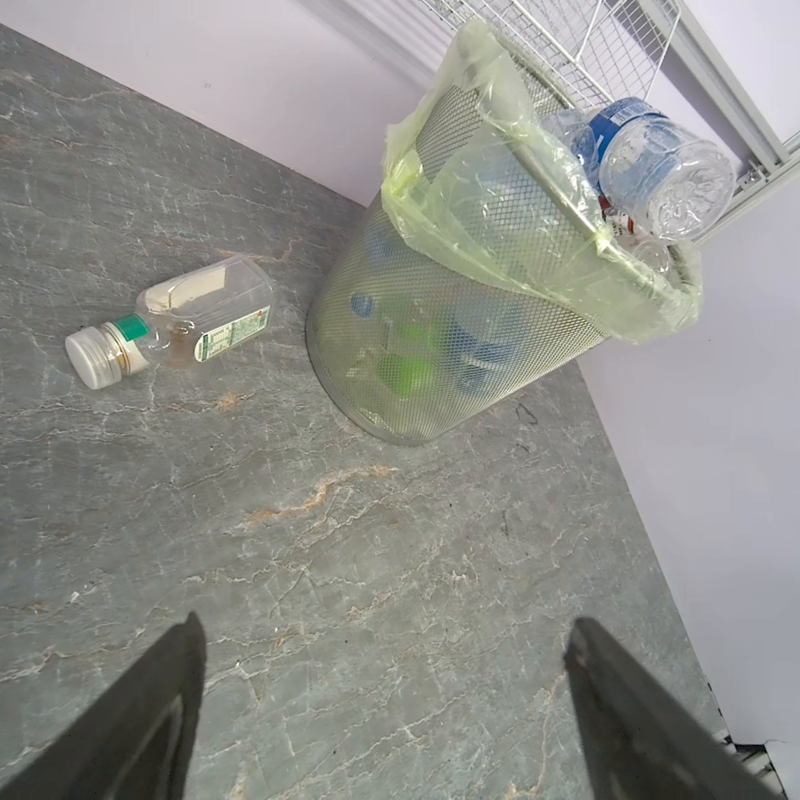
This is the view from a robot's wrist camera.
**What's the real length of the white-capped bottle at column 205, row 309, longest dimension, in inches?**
6.4

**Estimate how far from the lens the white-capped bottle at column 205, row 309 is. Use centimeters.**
36.2

